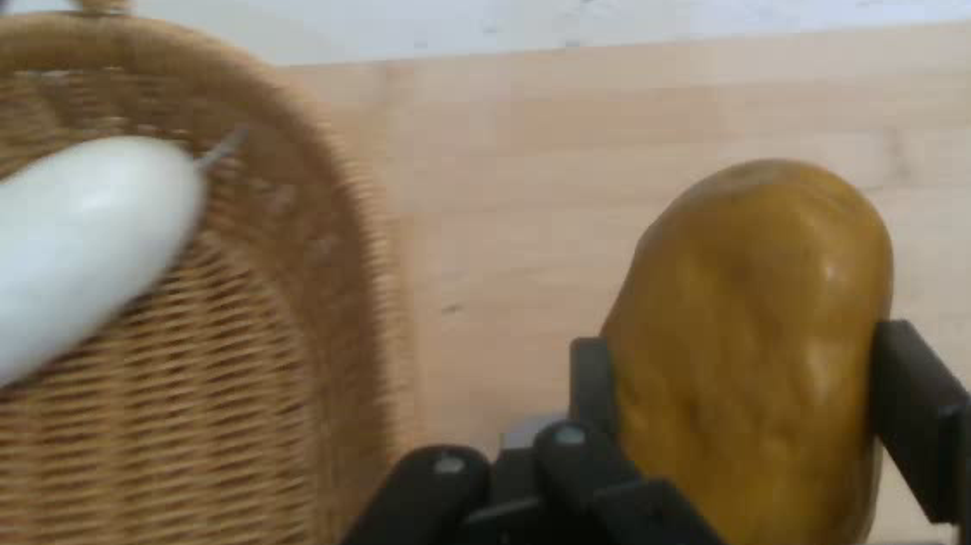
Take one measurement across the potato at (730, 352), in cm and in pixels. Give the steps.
True size ≈ 4.4 cm
Edge pixels: (608, 344), (870, 362)
Size in the image = √((870 - 608)² + (362 - 344)²) = 263 px
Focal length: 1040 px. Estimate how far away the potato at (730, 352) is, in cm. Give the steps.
Distance from the camera = focal length × true size / size in the image = 1040 × 4.4 / 263 = 17.4 cm
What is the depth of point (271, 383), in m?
0.35
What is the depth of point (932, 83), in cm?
39.0
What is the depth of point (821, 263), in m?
0.17
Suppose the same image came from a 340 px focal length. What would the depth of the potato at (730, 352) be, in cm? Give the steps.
Distance from the camera = focal length × true size / size in the image = 340 × 4.4 / 263 = 5.7 cm
